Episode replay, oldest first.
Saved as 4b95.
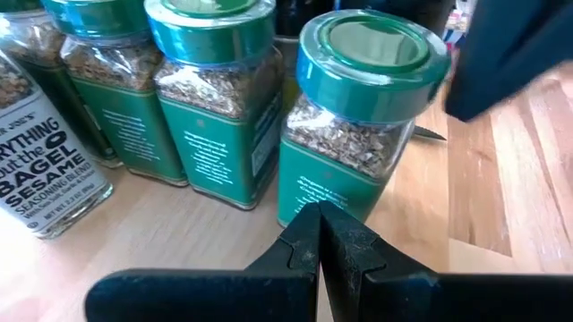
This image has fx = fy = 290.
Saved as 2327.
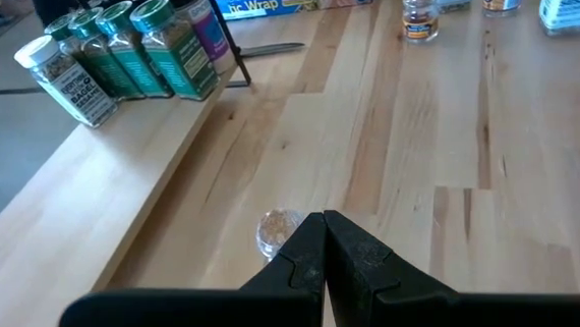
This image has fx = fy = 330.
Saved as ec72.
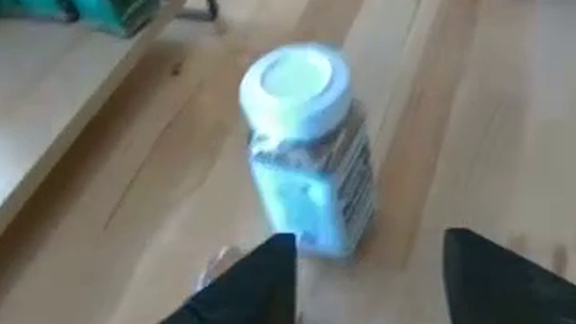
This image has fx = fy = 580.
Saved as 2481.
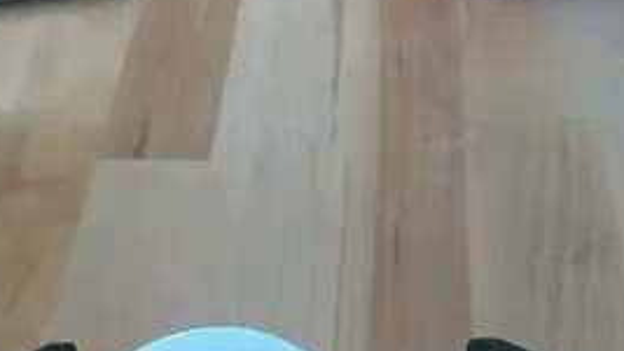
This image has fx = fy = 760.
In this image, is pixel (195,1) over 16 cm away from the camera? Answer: yes
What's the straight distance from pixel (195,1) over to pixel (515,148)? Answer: 14.9 cm
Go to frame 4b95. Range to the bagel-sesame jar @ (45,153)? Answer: 12.5 cm
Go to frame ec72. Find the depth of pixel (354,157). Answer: 25.3 cm
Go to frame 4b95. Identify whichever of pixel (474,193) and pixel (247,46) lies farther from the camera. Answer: pixel (474,193)
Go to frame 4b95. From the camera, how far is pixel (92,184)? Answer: 15.4 cm
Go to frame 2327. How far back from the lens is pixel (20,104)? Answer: 274.1 cm
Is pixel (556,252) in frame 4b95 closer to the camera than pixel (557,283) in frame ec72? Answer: no
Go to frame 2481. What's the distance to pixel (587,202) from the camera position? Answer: 25.1 cm
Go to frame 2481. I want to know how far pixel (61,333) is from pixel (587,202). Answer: 17.0 cm
